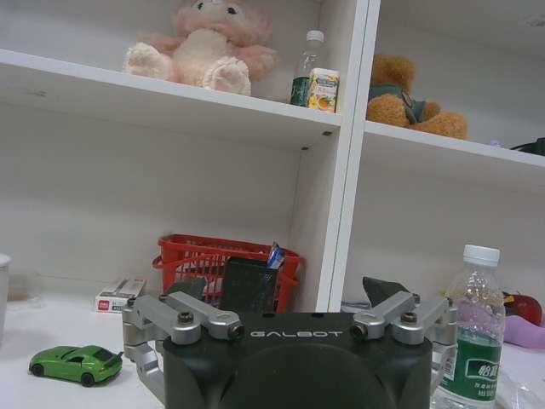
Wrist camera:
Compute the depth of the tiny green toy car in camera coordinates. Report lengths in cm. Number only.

30.7

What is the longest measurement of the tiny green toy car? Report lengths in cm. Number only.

8.2

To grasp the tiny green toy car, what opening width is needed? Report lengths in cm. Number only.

3.3

